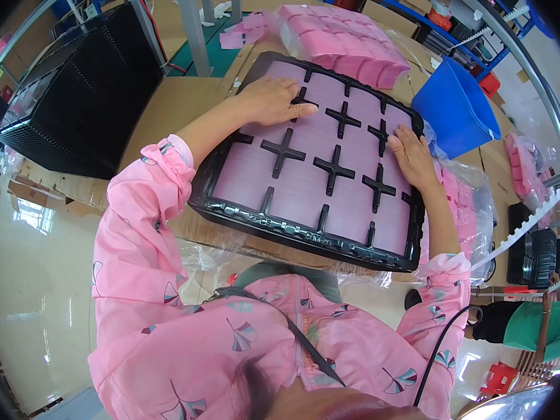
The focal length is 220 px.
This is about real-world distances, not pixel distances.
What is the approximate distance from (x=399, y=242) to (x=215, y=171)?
0.30 meters

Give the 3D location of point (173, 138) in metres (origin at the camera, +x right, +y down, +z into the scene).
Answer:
(-0.125, -0.085, 0.220)

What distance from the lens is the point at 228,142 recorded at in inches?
11.60

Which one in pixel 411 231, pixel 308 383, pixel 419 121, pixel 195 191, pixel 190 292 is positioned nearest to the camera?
pixel 308 383

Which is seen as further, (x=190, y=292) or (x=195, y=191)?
(x=190, y=292)

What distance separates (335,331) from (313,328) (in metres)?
0.03

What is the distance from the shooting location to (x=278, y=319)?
268 mm

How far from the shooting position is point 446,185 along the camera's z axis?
1.551ft

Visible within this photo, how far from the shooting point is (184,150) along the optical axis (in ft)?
0.71

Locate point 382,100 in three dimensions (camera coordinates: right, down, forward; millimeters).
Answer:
(212, -224, 362)

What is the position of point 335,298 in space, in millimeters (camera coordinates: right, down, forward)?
(154, 245, 546)

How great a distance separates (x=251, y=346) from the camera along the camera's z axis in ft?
0.70

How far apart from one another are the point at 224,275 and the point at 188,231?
75.5 centimetres

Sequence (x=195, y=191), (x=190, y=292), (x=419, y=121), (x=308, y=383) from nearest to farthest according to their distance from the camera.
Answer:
(x=308, y=383)
(x=195, y=191)
(x=419, y=121)
(x=190, y=292)

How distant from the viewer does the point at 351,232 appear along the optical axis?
29.8 cm

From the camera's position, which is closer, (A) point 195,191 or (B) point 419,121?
(A) point 195,191

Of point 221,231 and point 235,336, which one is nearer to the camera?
point 235,336

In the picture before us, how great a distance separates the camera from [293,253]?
1.316 feet

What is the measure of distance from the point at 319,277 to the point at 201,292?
0.76 m

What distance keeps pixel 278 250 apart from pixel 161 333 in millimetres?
280

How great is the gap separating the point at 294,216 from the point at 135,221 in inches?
7.86

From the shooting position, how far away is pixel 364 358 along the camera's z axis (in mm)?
211

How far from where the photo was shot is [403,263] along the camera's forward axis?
0.29m
